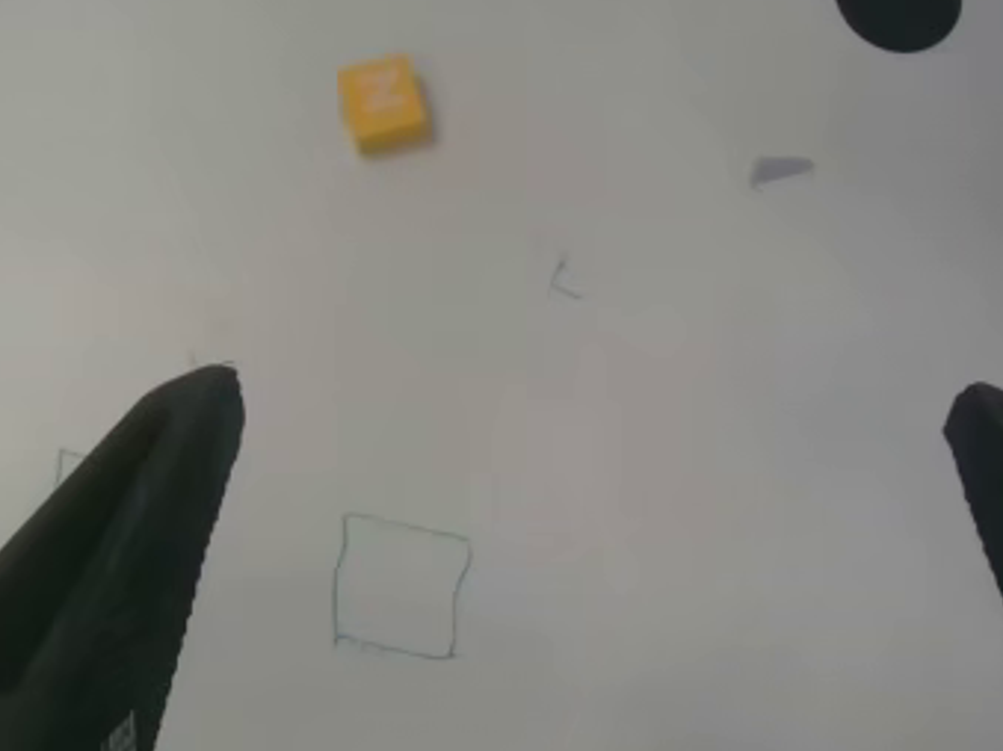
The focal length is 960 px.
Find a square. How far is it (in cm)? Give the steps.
Pixel: (403, 560)
Edges: (387, 652), (410, 523)
Span in pixels = √((410 − 387)² + (652 − 523)²) = 131 px
Actual span ≈ 5.0 cm
Depth = focal length × actual span ÷ span in pixels = 960 × 5.0 ÷ 131 = 36.6 cm
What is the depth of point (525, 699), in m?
0.37
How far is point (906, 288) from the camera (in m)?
0.40
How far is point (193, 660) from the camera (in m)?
0.36
